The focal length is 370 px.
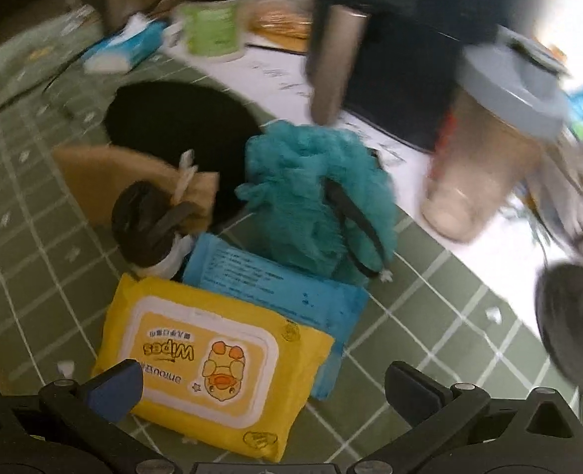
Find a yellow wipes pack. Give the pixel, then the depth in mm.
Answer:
[215, 366], 193 mm

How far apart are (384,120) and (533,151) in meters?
0.19

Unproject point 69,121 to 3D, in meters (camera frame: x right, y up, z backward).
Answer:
(-0.270, 0.150, -0.388)

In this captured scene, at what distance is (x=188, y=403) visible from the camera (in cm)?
18.7

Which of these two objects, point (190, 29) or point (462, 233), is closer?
point (462, 233)

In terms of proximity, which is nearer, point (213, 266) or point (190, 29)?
point (213, 266)

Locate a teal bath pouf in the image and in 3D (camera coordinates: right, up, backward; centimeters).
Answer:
(314, 196), at (1.3, 2.3, -20.8)

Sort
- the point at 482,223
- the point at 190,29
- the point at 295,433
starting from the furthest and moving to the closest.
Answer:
the point at 190,29 → the point at 482,223 → the point at 295,433

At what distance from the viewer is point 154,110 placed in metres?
0.24

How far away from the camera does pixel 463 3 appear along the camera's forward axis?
0.25 m

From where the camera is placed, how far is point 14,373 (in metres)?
0.21

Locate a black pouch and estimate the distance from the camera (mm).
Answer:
(176,122), 241 mm

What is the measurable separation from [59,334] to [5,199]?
0.620 feet

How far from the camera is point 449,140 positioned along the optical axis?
0.26 m

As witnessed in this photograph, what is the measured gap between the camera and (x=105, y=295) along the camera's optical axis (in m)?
0.26

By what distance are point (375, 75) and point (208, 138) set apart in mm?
198

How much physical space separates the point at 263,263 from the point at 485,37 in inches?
11.02

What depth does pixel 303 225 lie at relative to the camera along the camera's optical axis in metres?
0.22

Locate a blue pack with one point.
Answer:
(275,286)

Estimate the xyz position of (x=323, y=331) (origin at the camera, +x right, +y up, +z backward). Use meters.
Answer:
(0.020, -0.058, -0.224)

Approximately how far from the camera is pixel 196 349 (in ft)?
0.64
